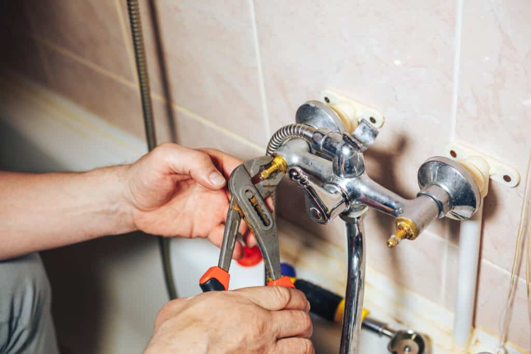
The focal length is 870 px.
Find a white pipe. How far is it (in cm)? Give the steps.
Location: (469, 255)
Edges: (461, 348), (479, 158)
Apparent size = sqrt((479 - 461)^2 + (348 - 158)^2) = 191 px
Real size: about 18.0 cm
Depth = focal length * real size / apparent size = 870 * 18.0 / 191 = 82.0 cm
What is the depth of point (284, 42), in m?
0.88
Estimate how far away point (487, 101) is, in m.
0.75
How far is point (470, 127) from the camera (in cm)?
77.3
